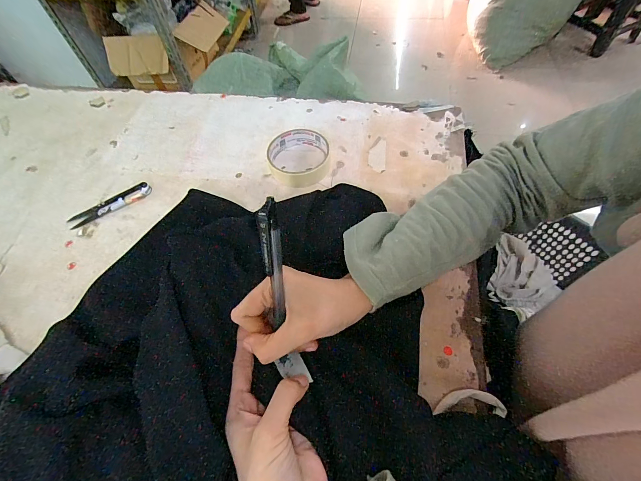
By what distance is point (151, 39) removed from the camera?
49.46 inches

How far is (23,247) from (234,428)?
1.153ft

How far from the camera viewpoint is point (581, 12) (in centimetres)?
156.6

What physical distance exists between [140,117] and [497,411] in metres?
0.60

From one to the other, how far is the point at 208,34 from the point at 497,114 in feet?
5.33

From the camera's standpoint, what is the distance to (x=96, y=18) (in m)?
1.25

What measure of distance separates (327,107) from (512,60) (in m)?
1.78

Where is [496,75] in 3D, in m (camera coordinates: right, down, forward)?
(0.983, -0.924, 1.678)

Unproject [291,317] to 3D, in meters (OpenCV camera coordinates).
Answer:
(-0.022, 0.059, 0.232)

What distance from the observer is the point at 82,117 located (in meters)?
0.49

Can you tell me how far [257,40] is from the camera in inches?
82.01

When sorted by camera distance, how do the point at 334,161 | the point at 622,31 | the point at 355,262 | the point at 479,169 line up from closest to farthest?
the point at 355,262, the point at 479,169, the point at 334,161, the point at 622,31

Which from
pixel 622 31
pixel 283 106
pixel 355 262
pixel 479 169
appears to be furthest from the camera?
pixel 622 31

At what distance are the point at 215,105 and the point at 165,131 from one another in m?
0.09

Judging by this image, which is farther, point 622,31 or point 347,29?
point 347,29

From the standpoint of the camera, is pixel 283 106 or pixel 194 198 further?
pixel 283 106

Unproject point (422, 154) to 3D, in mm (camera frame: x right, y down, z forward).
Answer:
(138, -115, 404)

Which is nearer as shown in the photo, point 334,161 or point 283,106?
point 334,161

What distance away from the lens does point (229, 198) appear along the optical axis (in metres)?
0.39

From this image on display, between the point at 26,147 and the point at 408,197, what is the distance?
0.57m

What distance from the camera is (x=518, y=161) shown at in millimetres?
294

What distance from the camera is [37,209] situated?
390 mm

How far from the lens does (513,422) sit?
9.66 inches
